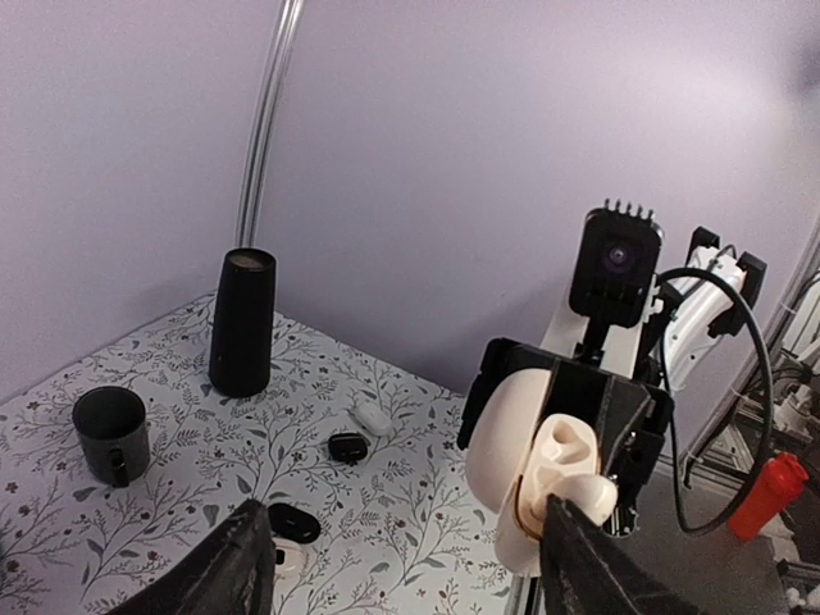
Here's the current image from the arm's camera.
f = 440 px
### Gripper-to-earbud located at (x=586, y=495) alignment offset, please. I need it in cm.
4.3 right, 0.4 up

